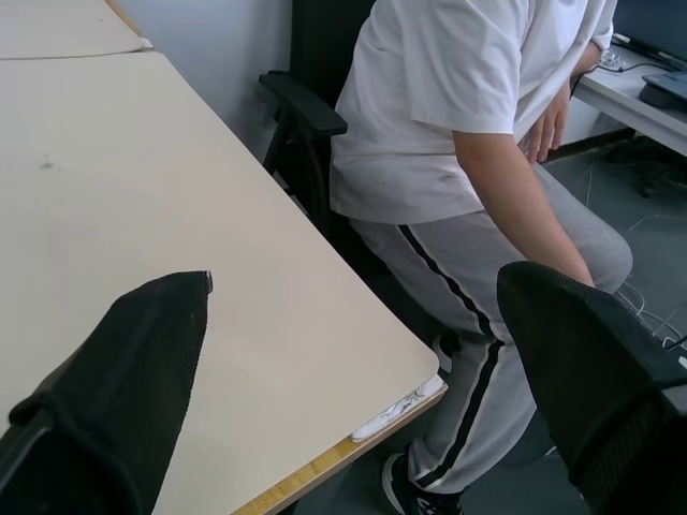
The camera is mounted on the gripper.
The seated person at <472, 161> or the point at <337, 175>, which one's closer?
The seated person at <472, 161> is closer to the camera.
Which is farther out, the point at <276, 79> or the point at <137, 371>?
The point at <276, 79> is deeper.
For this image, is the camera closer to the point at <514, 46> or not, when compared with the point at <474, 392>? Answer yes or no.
Yes.
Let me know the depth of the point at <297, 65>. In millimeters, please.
Somewhere near 867 millimetres.
